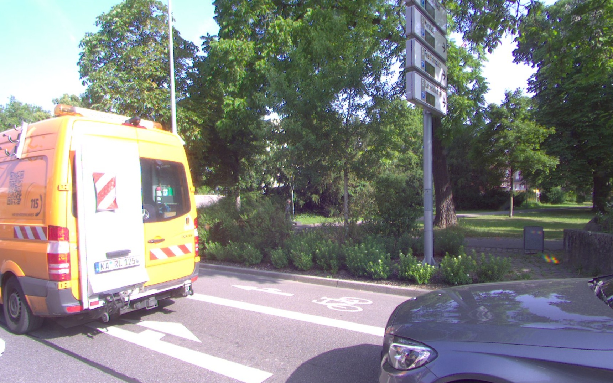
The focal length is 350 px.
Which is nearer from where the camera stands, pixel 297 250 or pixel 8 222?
pixel 8 222

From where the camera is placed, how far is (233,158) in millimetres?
23473

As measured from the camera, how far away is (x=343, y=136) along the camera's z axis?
1021cm

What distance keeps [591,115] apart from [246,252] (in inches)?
1244

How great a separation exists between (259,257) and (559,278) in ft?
20.4

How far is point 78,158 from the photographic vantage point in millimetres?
3863

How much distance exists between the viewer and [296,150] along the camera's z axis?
866cm

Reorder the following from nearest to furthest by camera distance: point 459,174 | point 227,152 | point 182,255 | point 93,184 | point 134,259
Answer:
point 93,184 → point 134,259 → point 182,255 → point 227,152 → point 459,174

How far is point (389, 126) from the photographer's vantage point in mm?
10890

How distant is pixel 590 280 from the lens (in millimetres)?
6065

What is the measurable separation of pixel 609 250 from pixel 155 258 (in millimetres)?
7479

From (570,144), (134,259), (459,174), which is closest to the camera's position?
(134,259)

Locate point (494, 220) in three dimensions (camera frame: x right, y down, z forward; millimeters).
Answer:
(12757, 1888, 23387)

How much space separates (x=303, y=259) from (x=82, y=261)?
4.52m

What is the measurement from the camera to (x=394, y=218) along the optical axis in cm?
963

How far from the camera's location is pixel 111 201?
4076 millimetres

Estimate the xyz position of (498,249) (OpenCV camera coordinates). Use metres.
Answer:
(5.63, 1.64, 10.07)

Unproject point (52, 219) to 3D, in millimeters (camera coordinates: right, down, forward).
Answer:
(-2727, 291, 3812)

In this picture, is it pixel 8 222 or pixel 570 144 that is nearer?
pixel 8 222

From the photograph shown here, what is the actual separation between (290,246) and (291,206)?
8.23 ft

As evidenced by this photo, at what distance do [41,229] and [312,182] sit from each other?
6.36m

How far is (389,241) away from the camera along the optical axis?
29.1 feet

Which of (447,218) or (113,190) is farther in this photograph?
(447,218)
